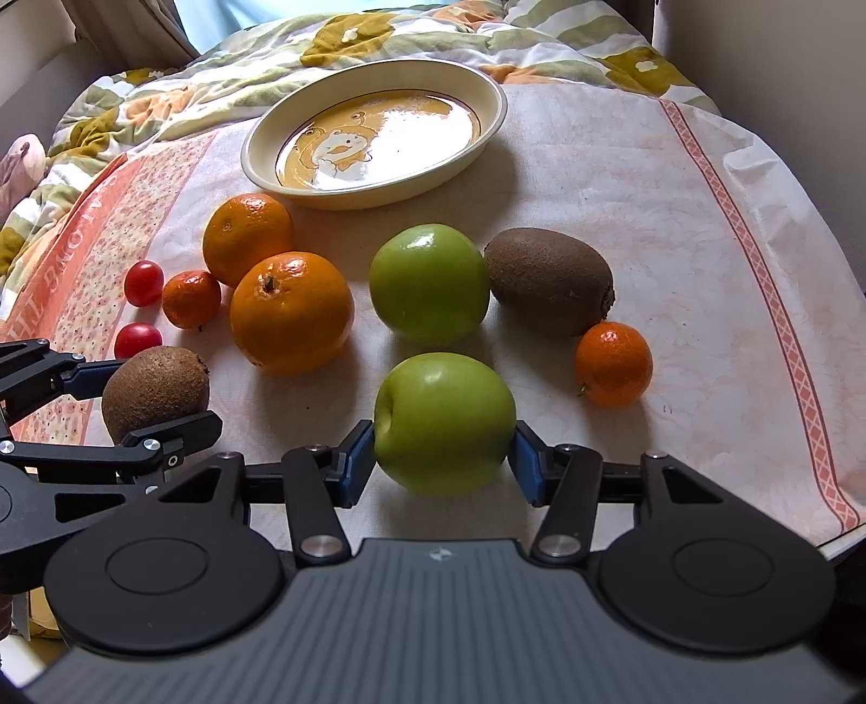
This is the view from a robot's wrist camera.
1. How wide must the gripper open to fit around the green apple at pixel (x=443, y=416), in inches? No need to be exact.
~2 inches
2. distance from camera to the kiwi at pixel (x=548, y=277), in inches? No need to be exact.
~7 inches
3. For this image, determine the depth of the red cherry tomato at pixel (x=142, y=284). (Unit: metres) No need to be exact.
~0.23 metres
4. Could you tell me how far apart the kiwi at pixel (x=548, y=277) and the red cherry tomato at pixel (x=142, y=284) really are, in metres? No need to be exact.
~0.26 metres
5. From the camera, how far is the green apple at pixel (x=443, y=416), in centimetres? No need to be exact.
~12 centimetres
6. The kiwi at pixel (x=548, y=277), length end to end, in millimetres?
~66 millimetres
